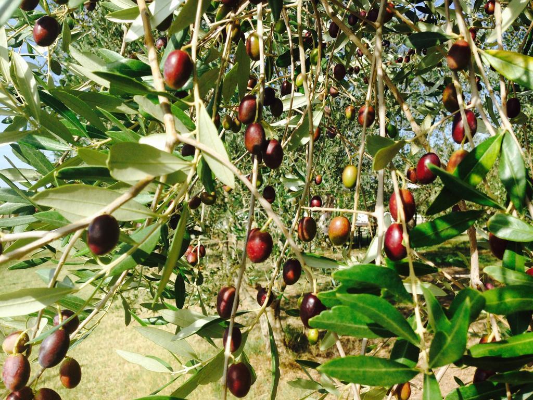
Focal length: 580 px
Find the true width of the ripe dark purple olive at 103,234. 0.7 inches
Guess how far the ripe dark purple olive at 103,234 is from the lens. 11.9 inches
